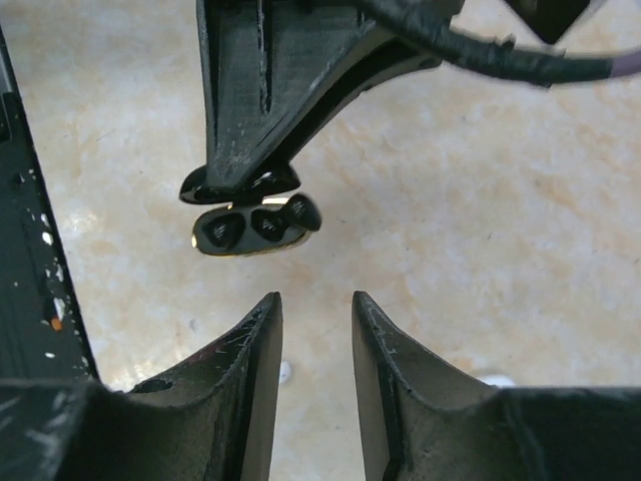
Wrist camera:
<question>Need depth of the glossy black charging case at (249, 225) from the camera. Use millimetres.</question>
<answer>190 millimetres</answer>
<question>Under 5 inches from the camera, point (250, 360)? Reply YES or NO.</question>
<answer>YES</answer>
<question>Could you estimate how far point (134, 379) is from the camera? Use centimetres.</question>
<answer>33.8 centimetres</answer>
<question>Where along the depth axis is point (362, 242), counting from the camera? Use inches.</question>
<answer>15.5 inches</answer>
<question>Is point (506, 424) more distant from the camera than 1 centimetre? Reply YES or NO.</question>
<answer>YES</answer>
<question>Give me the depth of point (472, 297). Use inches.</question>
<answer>15.4 inches</answer>
